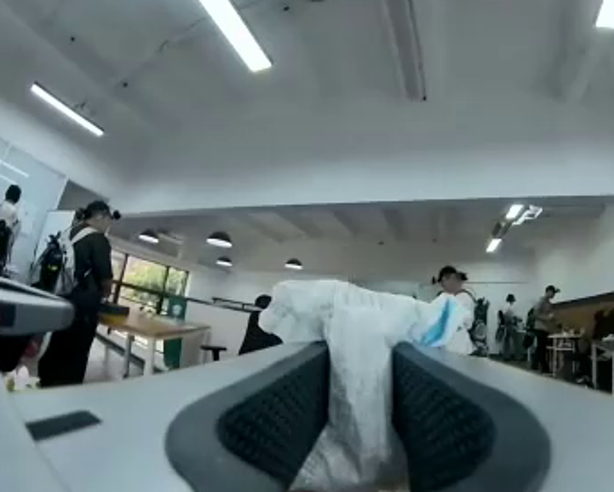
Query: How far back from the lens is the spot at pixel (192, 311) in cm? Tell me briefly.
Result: The spot at pixel (192, 311) sits 308 cm from the camera.
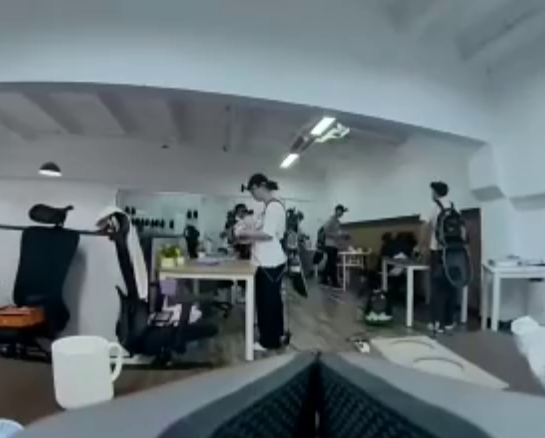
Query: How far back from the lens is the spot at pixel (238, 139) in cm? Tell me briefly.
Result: The spot at pixel (238, 139) sits 548 cm from the camera.
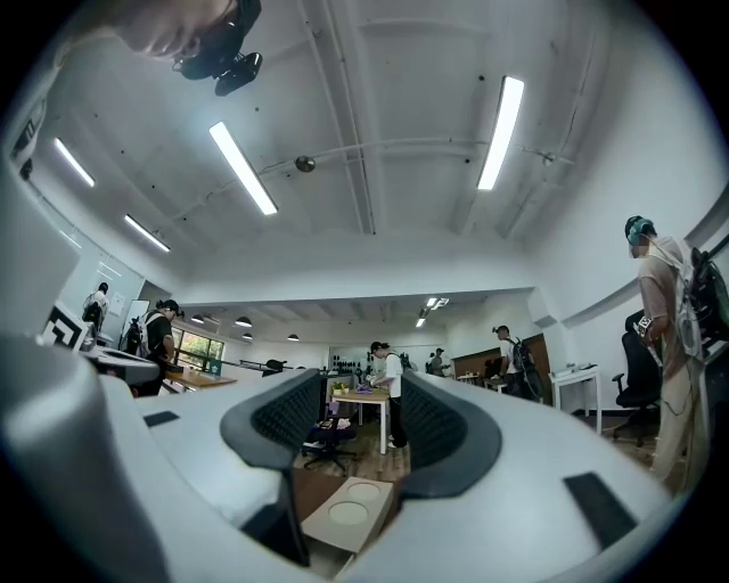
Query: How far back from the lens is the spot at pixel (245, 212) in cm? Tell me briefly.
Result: The spot at pixel (245, 212) sits 280 cm from the camera.
